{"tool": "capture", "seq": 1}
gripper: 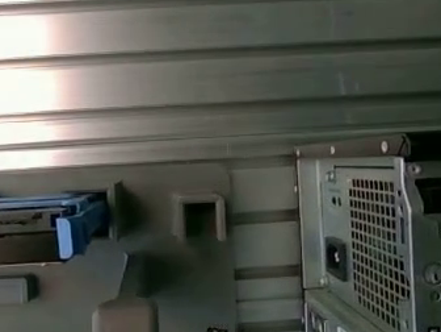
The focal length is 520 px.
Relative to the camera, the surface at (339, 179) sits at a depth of 33.4 cm.
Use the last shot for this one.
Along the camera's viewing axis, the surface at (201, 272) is 36.9 cm out.
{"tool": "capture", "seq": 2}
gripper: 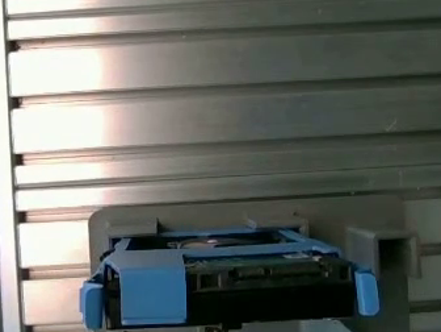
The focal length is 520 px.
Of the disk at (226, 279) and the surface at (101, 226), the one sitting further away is the surface at (101, 226).
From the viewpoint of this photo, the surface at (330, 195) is 37.2 cm away.
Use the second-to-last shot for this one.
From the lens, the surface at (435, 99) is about 39.5 cm away.
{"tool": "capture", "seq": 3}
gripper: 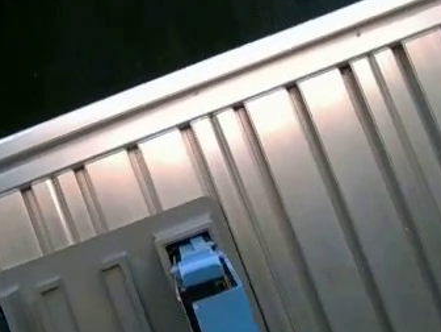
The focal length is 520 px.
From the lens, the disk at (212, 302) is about 20.0 cm away.
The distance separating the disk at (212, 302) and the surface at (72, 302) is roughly 17.3 cm.
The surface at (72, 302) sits 33.9 cm from the camera.
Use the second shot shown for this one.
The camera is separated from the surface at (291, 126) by 36.8 cm.
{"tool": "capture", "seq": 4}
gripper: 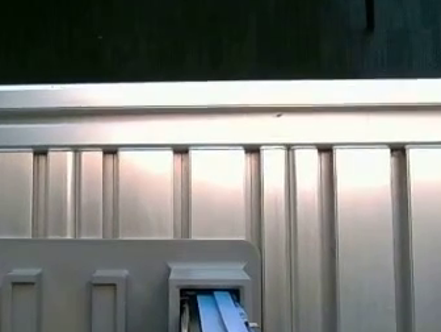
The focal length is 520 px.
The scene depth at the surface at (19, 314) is 26.1 cm.
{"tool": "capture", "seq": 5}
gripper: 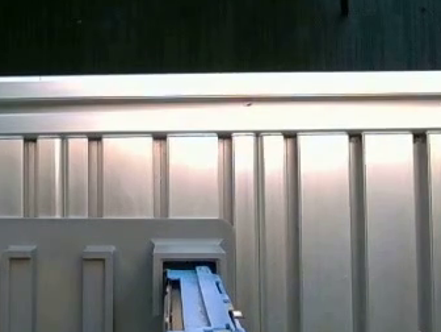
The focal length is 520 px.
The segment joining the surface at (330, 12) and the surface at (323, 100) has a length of 87.1 cm.
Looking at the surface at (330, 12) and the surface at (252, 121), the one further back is the surface at (330, 12).
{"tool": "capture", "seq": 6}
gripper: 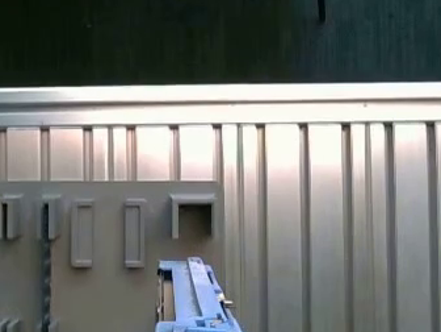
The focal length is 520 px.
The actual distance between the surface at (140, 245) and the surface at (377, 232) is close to 21.8 cm.
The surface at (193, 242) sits 46.8 cm from the camera.
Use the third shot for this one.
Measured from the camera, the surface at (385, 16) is 37.6 cm away.
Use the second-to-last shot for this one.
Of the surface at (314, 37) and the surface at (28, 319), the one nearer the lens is the surface at (28, 319).
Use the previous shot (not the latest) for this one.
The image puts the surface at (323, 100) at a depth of 32.4 cm.
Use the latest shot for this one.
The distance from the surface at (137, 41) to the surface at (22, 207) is 87.5 cm.
